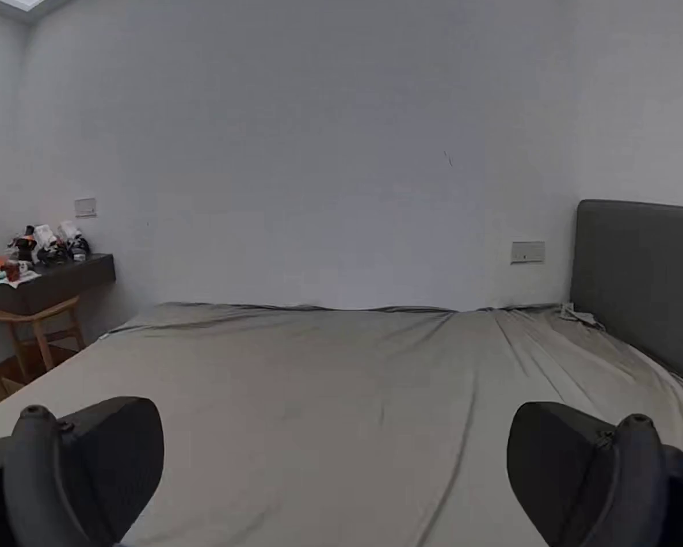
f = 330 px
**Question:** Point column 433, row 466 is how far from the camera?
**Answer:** About 55.1 centimeters.

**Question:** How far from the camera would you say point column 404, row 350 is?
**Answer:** Point column 404, row 350 sits about 102.9 centimeters away.

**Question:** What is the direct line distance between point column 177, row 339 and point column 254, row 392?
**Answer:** 46.1 centimeters

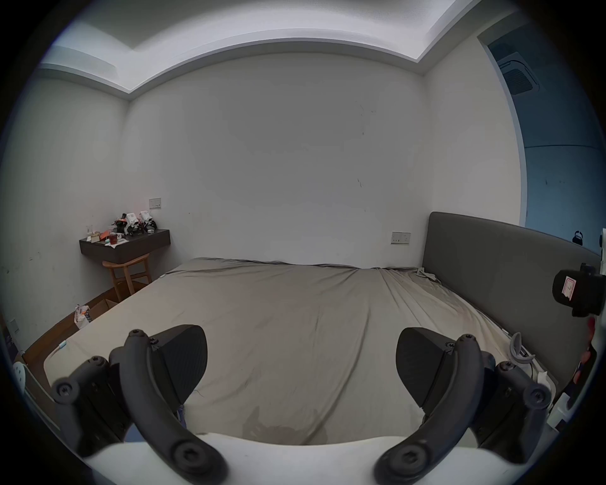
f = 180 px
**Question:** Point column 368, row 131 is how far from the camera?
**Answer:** About 113.4 centimeters.

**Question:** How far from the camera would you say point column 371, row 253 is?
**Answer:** Point column 371, row 253 sits about 135.5 centimeters away.

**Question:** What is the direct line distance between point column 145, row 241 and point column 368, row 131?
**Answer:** 191.4 centimeters

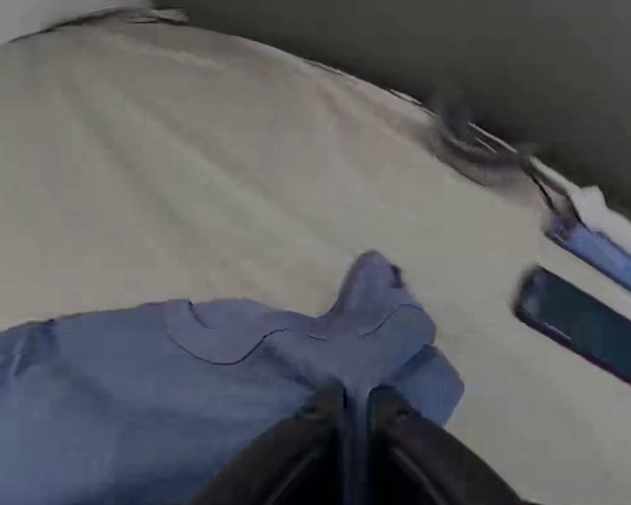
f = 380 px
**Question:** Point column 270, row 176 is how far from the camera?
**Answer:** About 39.2 centimeters.

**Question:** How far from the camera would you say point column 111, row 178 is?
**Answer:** Point column 111, row 178 sits about 35.3 centimeters away.

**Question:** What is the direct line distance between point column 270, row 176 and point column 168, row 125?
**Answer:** 16.6 centimeters

